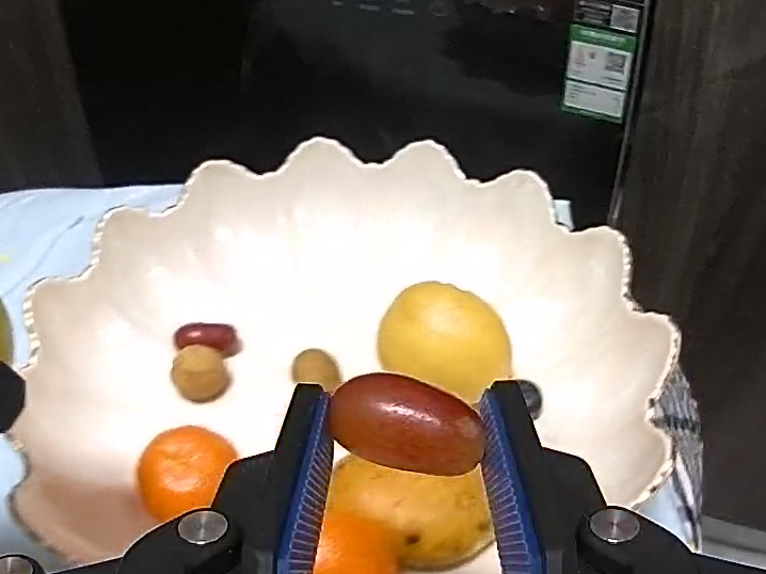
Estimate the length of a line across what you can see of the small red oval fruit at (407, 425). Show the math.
True size ≈ 1.7 cm
Opposite edges: (395, 470), (419, 381)
Size in pixels = √((419 - 395)² + (470 - 381)²) = 92 px
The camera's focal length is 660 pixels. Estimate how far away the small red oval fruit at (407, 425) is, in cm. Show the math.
Distance from the camera = focal length × true size / size in pixels = 660 × 1.7 / 92 = 12.2 cm
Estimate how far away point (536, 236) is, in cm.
33.4
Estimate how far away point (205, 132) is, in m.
0.638
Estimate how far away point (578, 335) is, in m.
0.299
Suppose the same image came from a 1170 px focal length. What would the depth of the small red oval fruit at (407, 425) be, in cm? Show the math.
Distance from the camera = focal length × true size / size in pixels = 1170 × 1.7 / 92 = 21.6 cm
